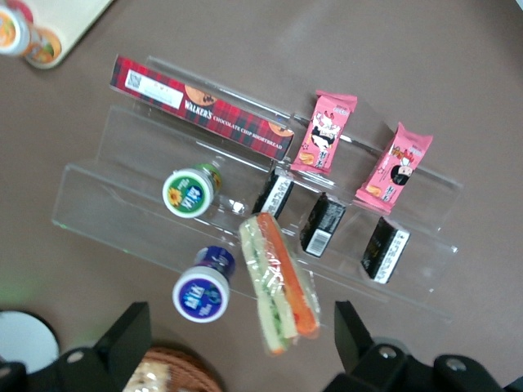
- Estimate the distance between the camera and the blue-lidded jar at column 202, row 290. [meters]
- ~0.311 metres
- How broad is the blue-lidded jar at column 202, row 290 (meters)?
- ~0.049 metres
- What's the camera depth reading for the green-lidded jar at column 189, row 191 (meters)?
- ~0.353 metres
